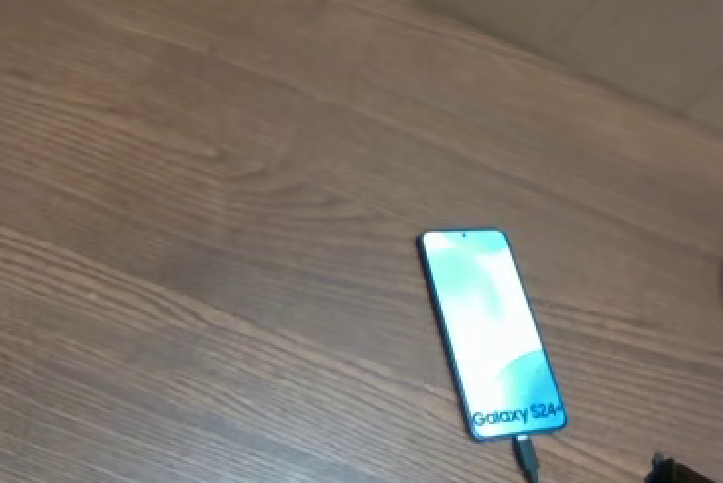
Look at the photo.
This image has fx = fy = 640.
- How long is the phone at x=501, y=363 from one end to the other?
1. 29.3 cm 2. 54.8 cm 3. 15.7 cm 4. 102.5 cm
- 3. 15.7 cm
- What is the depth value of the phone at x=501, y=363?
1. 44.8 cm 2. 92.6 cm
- 1. 44.8 cm
